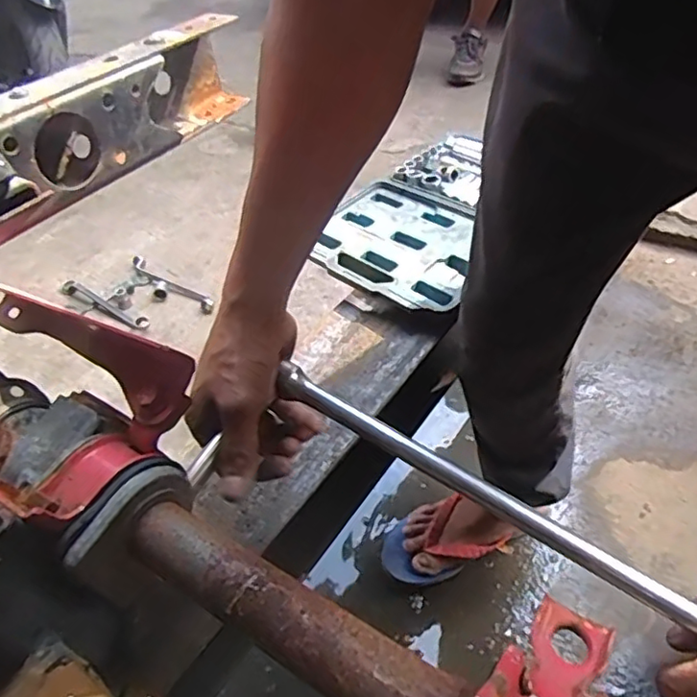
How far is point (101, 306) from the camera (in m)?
1.231
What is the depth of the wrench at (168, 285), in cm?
127.6
